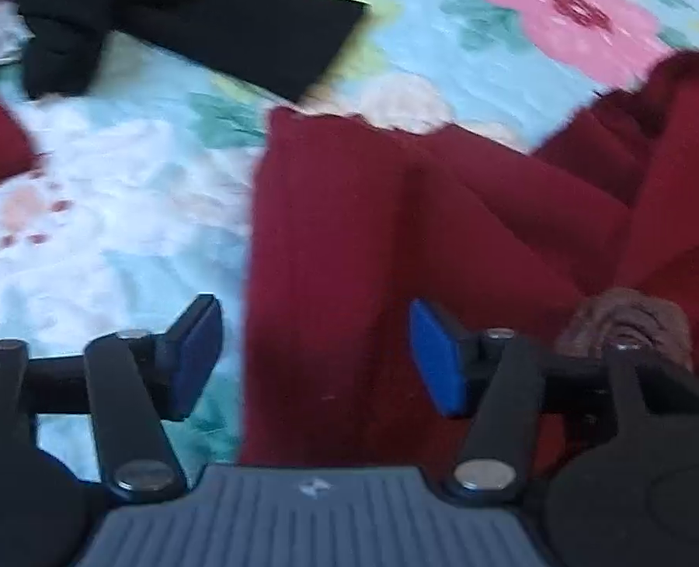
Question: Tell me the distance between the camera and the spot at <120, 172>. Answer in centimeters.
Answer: 23.6 cm

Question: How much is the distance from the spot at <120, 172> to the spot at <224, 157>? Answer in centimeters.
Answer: 4.7 cm

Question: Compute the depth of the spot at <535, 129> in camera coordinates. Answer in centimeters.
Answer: 27.6 cm

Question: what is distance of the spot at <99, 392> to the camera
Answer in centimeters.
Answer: 7.9 cm

